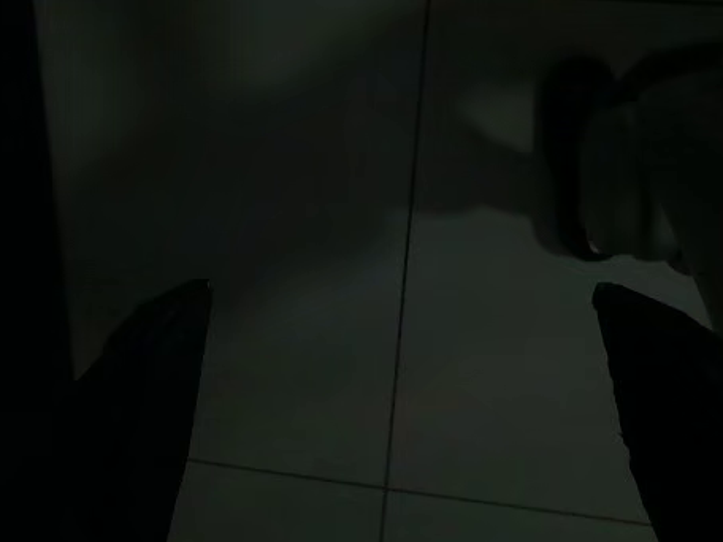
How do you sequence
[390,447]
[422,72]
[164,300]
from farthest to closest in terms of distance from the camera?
[390,447] → [422,72] → [164,300]

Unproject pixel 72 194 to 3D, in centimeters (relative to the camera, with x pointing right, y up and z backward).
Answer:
(-28.5, 7.6, -61.8)

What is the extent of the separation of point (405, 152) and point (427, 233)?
0.264 feet

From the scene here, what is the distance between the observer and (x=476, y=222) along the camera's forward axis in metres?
0.592

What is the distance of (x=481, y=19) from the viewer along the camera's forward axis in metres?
0.522

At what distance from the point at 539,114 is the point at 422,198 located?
0.127 meters

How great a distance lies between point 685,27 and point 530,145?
15.5 centimetres

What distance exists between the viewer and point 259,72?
55.3 centimetres

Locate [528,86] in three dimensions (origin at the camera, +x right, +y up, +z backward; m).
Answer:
(0.144, 0.159, -0.539)

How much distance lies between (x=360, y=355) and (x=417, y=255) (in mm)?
124

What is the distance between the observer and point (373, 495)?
0.722 m

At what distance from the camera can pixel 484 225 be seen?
59.2 cm

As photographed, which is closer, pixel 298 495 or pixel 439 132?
pixel 439 132

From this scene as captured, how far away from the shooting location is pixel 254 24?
1.762 feet

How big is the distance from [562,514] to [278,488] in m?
0.316

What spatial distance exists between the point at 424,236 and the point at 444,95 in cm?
13.2

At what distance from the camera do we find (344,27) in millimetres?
532

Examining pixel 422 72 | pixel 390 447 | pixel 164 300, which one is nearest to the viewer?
pixel 164 300

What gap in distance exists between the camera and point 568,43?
523 mm

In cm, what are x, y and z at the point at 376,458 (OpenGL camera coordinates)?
(1.7, -20.5, -70.9)

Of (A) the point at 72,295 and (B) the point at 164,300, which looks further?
(A) the point at 72,295

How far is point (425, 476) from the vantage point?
71.3 cm

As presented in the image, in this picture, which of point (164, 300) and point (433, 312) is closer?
point (164, 300)
